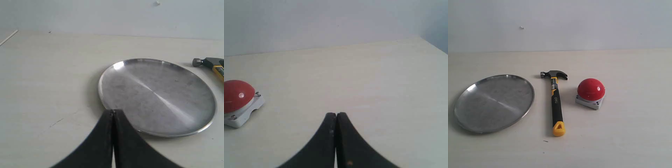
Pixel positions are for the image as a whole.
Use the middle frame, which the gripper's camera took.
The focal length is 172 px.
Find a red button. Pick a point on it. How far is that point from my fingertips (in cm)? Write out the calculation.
Where the fingertips would meet: at (337, 125), depth ≈ 12.0 cm
Red button: at (236, 92), depth ≈ 34.2 cm
Forward = object depth - fingertip depth = 34.2 - 12.0 = 22.2 cm
Right of the fingertips ≈ -19.6 cm
Down from the fingertips ≈ -0.3 cm
Total distance = √(forward² + right² + down²) = √(22.2² + (-19.6)² + (-0.3)²) = 29.6 cm
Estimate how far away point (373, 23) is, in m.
0.65
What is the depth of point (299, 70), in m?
0.54
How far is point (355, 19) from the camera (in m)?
0.64
